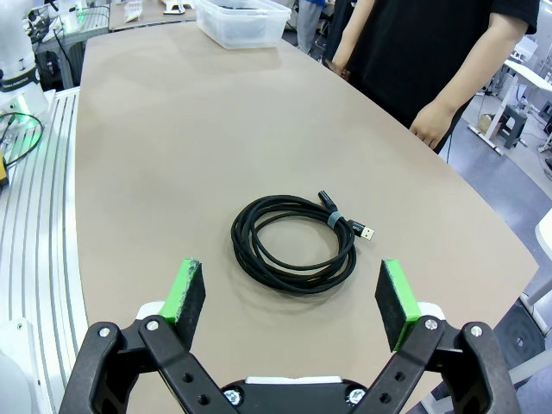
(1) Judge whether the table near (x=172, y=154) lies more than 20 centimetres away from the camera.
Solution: Yes
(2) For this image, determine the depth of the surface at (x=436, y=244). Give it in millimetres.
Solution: 378 millimetres
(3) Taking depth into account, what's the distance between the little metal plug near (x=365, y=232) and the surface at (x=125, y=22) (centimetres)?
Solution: 175.7 centimetres
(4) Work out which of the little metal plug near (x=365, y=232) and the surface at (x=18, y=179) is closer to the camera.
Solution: The little metal plug near (x=365, y=232)
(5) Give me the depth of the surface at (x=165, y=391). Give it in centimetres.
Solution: 22.2 centimetres
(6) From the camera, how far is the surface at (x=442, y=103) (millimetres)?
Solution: 601 millimetres
